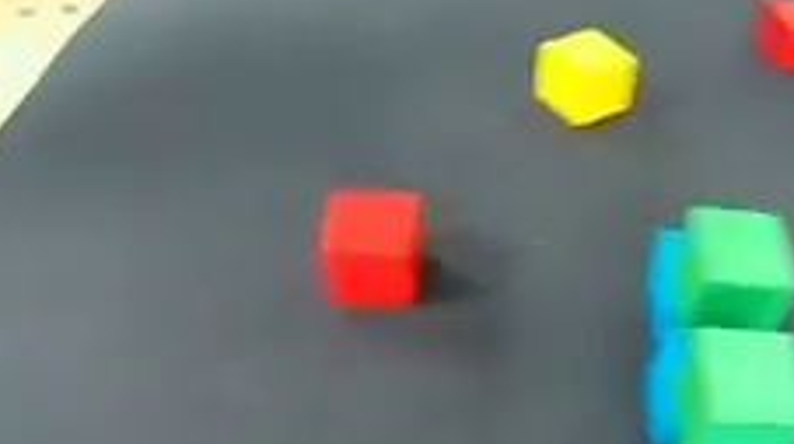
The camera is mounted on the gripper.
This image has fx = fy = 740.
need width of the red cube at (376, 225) about 3.4 centimeters
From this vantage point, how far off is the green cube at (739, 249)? about 20.3 centimeters
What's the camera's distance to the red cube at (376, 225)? about 25.5 centimeters
